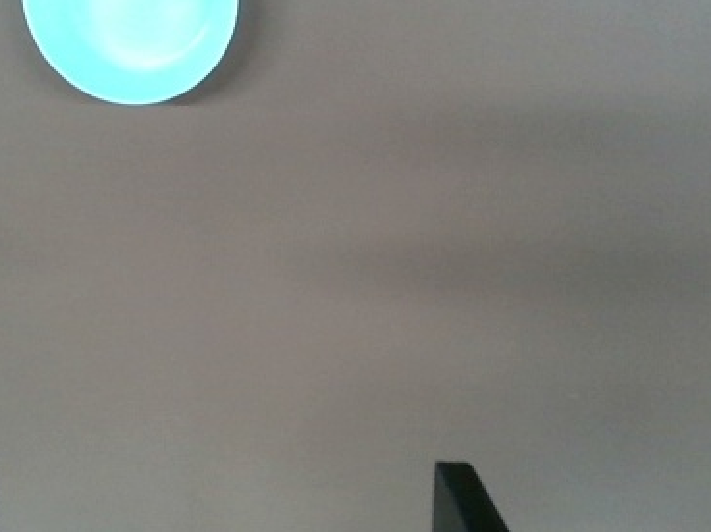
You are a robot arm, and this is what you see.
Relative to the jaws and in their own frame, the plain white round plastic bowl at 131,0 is 7.0cm left, 15.0cm up and 30.7cm forward.
